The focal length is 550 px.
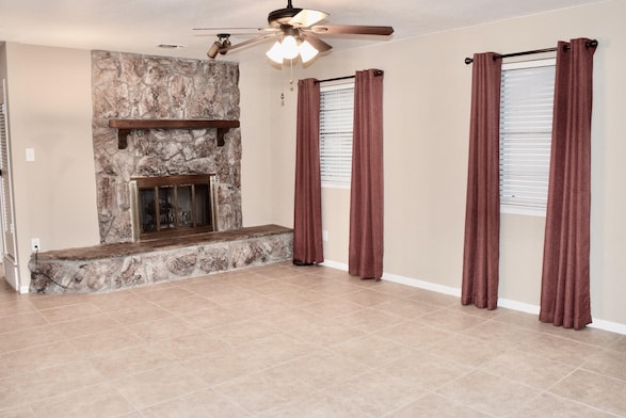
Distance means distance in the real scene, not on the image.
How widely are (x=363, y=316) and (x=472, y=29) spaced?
103 inches

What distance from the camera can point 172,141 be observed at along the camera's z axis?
6348 mm

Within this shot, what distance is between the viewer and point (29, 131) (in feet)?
17.7

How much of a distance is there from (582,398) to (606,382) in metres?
0.31

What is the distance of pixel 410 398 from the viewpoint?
10.2 feet

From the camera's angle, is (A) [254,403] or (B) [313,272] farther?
(B) [313,272]

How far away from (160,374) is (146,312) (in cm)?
135

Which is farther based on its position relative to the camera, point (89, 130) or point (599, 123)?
point (89, 130)

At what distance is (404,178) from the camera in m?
5.43

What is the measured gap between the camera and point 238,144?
22.5 ft

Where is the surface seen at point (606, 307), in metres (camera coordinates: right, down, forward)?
(2.18, 0.73, 4.11)

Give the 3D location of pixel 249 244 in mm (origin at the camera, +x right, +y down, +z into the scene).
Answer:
(-732, 408, 6348)

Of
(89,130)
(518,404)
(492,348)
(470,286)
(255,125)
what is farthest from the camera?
(255,125)

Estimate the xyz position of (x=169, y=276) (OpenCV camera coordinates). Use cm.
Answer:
(-150, 70, 578)

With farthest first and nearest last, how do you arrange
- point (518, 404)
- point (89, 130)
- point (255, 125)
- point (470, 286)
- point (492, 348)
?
1. point (255, 125)
2. point (89, 130)
3. point (470, 286)
4. point (492, 348)
5. point (518, 404)

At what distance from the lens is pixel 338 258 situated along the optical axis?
6286mm

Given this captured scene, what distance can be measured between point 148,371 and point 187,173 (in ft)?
11.0

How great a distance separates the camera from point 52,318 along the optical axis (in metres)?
4.60

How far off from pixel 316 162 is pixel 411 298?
6.54 ft

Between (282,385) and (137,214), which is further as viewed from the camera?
(137,214)

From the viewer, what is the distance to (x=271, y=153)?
714 cm

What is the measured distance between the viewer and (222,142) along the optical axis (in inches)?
264

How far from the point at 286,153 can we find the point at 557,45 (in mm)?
3558
